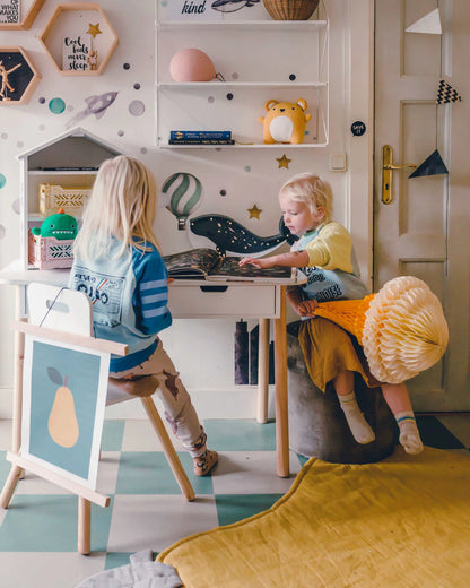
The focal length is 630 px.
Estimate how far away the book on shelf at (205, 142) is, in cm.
261.3
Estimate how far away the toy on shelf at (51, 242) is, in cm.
236.5
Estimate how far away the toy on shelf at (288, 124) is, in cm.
261.7
